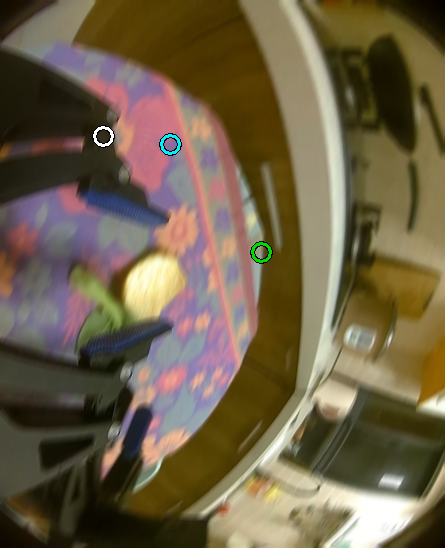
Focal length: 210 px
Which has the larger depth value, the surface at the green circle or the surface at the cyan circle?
The surface at the green circle, I'd say.
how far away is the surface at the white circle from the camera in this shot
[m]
Maybe 0.063 m.
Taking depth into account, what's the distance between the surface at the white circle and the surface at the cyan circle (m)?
I'd say 0.136 m.
